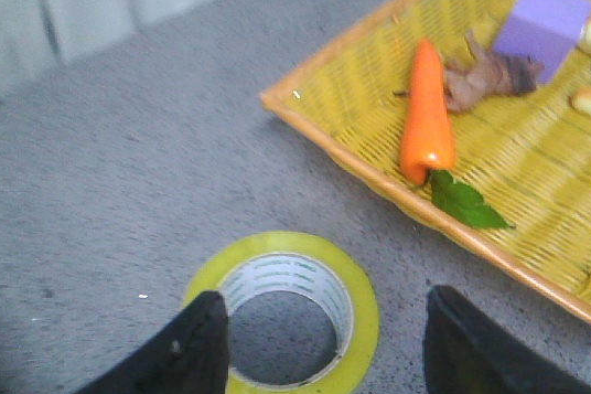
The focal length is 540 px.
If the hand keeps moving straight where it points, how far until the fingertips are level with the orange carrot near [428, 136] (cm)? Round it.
29 centimeters
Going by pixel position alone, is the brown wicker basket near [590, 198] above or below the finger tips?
above
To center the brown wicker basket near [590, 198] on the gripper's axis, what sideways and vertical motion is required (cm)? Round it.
right: 21 centimeters, down: 8 centimeters
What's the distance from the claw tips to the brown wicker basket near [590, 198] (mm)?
379 millimeters
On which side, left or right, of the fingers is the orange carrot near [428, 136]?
right
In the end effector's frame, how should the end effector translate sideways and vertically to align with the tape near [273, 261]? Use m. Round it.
left: 0.03 meters, down: 0.08 meters
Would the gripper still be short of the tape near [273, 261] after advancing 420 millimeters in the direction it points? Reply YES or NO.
NO
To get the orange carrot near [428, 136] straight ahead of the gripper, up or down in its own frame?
down
